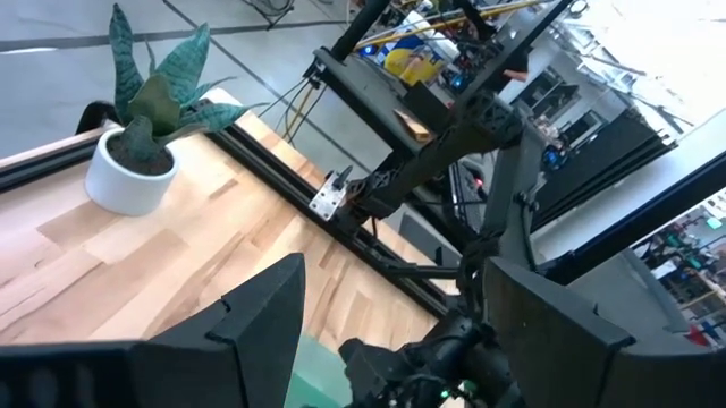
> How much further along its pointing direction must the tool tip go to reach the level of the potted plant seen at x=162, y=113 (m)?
0.329
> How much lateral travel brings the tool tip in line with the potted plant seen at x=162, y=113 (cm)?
left 24.3
